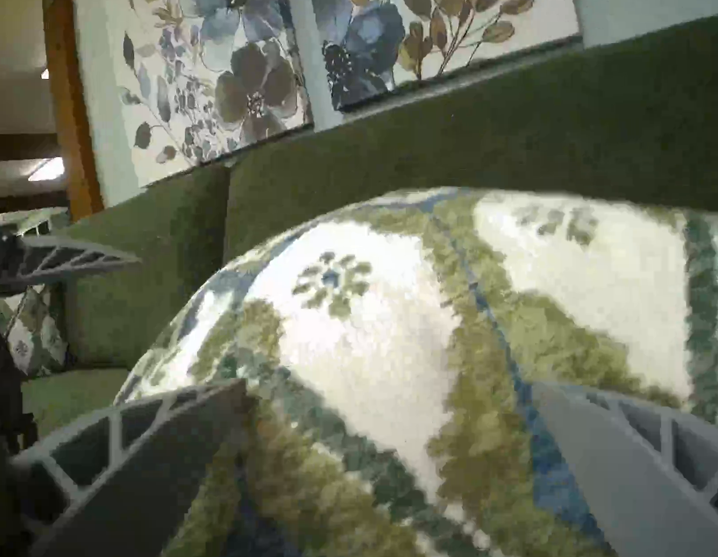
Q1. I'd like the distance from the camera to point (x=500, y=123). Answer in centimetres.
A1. approximately 58.6 cm

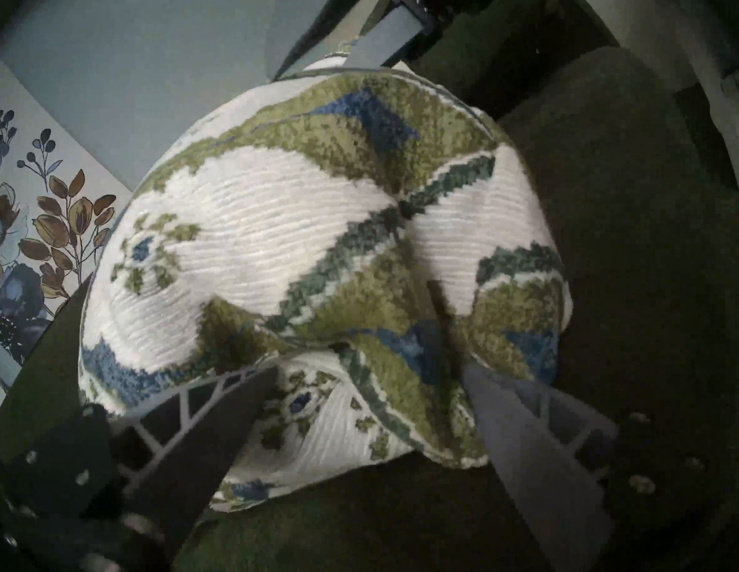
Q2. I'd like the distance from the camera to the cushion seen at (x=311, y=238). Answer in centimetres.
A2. approximately 9.0 cm

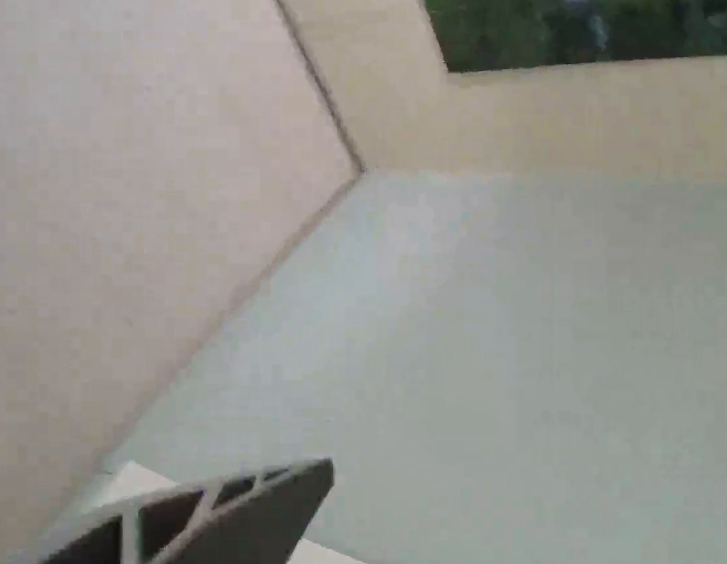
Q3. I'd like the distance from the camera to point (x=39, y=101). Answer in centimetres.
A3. approximately 151.5 cm

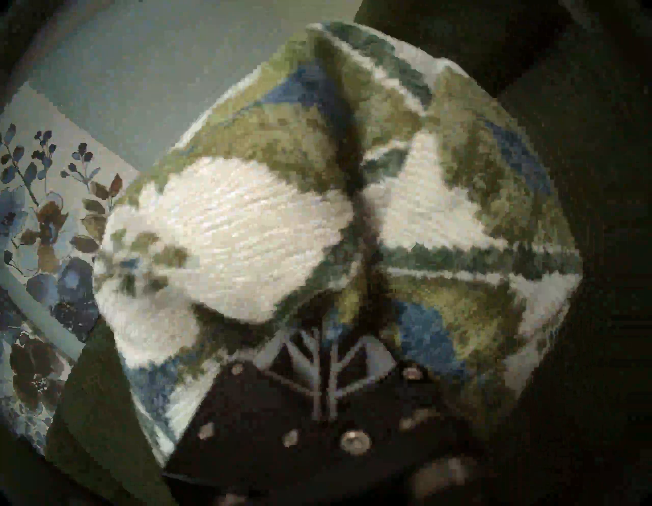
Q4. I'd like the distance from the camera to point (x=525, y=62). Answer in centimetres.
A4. approximately 23.5 cm

